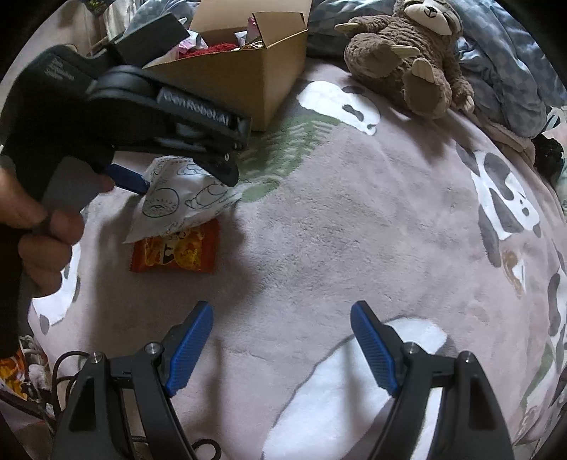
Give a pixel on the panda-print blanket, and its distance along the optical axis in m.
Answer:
[354, 212], 0.166 m

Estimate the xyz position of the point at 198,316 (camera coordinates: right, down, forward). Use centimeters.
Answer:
(-4.0, 3.5, 9.6)

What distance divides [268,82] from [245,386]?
243 millimetres

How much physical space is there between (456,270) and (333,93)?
0.260 meters

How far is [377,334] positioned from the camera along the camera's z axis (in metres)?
0.083

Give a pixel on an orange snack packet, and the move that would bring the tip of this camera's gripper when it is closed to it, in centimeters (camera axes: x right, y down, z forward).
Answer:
(177,251), offset (-8.0, -3.1, 2.3)

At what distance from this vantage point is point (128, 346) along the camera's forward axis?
0.130 meters

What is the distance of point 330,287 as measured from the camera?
0.482ft

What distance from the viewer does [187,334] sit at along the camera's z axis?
8.3cm

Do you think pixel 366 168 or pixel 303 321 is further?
pixel 366 168

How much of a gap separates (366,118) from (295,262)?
8.08 inches

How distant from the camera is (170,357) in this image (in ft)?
0.221

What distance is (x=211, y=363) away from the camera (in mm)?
129

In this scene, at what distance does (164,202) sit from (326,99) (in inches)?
8.85

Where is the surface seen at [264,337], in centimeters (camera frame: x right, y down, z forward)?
(-1.1, 6.3, 13.7)

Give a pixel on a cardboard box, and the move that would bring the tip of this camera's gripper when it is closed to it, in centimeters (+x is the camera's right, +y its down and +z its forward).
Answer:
[230,78], offset (-4.4, -18.0, 1.5)

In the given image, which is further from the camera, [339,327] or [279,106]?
[279,106]

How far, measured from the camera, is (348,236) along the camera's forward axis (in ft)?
0.520

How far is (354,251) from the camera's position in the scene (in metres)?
0.155

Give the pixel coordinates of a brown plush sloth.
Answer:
(407, 59)

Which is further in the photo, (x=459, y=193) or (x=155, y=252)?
(x=459, y=193)

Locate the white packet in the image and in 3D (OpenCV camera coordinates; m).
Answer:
(177,205), at (-0.074, -0.027, 0.141)
